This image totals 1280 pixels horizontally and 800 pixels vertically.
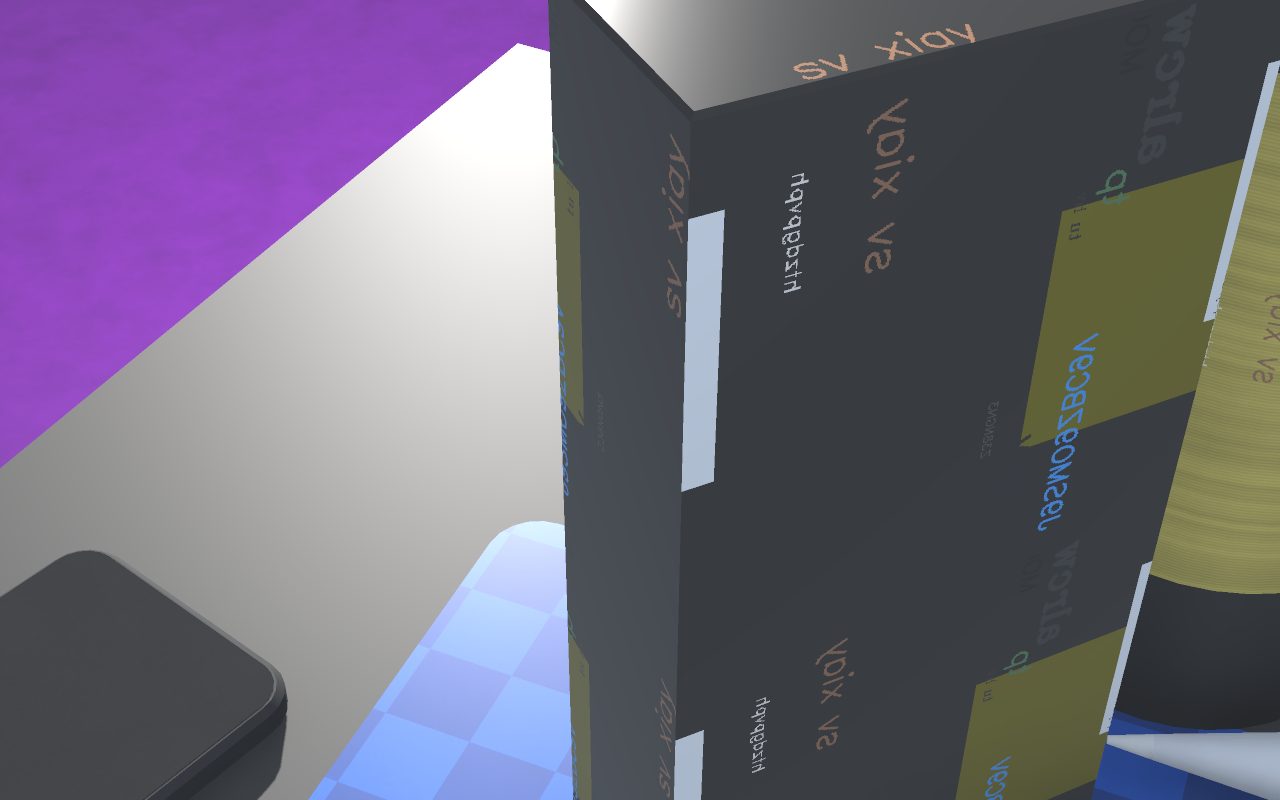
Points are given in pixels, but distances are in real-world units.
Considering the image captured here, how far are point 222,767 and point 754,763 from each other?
0.13 meters

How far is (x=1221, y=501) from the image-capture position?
1.100 ft

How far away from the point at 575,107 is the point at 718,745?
0.10m

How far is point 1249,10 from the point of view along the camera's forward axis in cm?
23.1

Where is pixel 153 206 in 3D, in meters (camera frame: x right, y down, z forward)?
(-0.570, -0.227, 2.119)

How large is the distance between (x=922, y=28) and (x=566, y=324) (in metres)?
0.07

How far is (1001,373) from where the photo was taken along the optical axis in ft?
0.83

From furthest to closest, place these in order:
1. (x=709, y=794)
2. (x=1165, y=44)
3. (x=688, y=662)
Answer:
(x=709, y=794) > (x=688, y=662) > (x=1165, y=44)

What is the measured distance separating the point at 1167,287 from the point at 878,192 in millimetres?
59

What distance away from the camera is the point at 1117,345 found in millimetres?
260

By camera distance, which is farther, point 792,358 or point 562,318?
point 562,318

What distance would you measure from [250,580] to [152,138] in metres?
1.94

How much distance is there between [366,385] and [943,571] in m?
0.22

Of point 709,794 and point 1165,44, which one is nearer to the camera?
point 1165,44

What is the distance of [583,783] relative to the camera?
0.33m

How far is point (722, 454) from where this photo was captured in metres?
0.24

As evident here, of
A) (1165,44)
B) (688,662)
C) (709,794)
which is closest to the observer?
(1165,44)

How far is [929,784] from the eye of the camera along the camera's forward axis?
0.31m

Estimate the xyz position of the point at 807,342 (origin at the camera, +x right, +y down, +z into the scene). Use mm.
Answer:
(21, -7, 231)

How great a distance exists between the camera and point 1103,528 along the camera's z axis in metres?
0.29

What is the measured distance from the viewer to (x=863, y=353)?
0.777 ft

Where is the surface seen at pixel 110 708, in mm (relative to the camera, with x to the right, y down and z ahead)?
(-107, 63, 367)
